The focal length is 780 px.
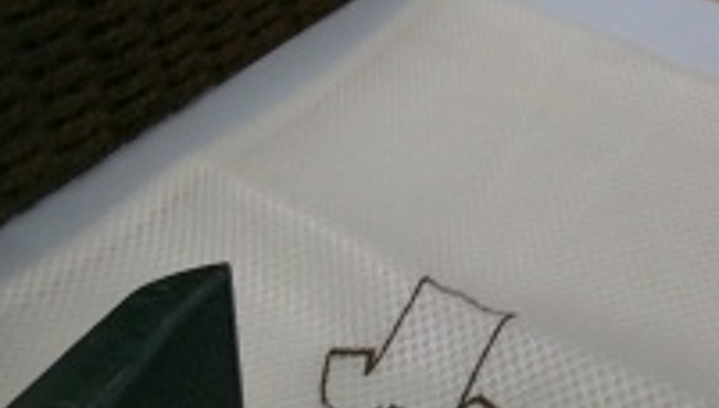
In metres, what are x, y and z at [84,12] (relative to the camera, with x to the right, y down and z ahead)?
(-0.098, -0.069, 0.302)

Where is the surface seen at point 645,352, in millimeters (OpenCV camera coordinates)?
(87, 45, 226)

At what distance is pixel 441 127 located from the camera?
323mm

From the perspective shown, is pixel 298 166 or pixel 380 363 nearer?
pixel 380 363

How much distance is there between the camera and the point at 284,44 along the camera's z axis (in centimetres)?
39.3

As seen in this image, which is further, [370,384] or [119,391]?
[370,384]

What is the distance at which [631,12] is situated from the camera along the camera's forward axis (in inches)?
15.42

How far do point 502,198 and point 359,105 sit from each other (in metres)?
0.082

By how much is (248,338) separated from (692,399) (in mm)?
135

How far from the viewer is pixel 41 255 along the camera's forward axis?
0.955 ft

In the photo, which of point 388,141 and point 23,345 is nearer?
point 23,345

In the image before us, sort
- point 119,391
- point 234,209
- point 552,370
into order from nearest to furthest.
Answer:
point 119,391 < point 552,370 < point 234,209

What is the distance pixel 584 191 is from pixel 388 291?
8.9cm

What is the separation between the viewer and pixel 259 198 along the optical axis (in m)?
0.288

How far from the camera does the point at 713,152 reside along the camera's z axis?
0.294 metres

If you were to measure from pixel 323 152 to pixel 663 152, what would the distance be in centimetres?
13.5

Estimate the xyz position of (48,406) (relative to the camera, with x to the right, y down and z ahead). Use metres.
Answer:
(-0.026, 0.017, 0.069)

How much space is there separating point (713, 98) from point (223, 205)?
204 mm

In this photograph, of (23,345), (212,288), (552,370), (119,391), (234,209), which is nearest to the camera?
(119,391)

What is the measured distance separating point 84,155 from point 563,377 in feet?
0.679

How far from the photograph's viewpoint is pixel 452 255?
266 mm

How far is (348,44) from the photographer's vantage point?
387mm

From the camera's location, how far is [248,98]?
0.359m
